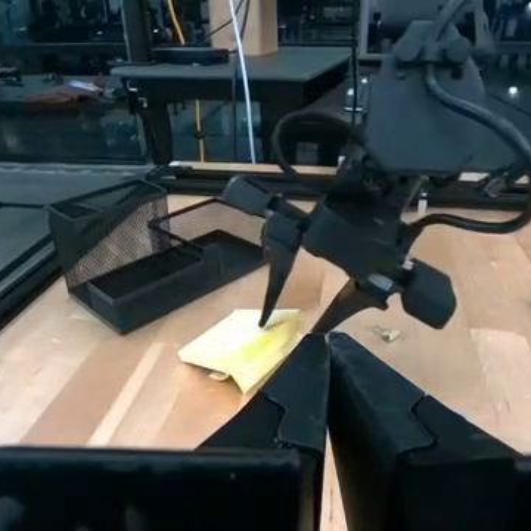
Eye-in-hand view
- What is the Euclidean distance from the gripper fingertips to the organizer at 148,257, in m? Reply in plain English.
- The gap is 0.426 meters.
